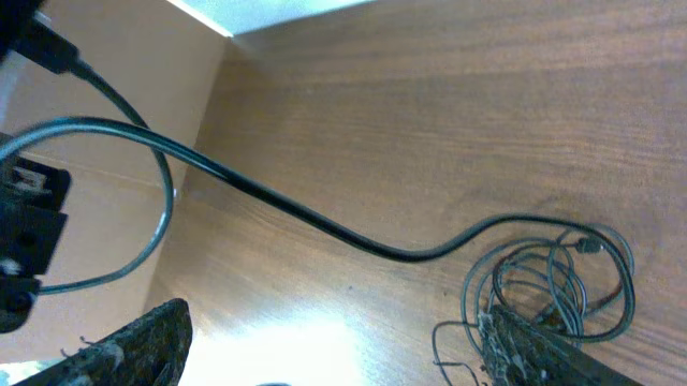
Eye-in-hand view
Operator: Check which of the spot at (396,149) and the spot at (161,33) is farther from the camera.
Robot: The spot at (161,33), it's more distant.
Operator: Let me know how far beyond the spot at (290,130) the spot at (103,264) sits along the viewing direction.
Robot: Around 0.121 metres, I think.
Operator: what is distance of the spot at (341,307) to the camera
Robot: Maybe 0.486 metres.
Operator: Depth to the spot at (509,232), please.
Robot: About 0.373 metres from the camera.
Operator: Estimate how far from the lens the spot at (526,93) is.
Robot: The depth is 0.395 metres.
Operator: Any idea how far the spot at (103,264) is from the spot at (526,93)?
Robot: Roughly 0.875 metres in a straight line.
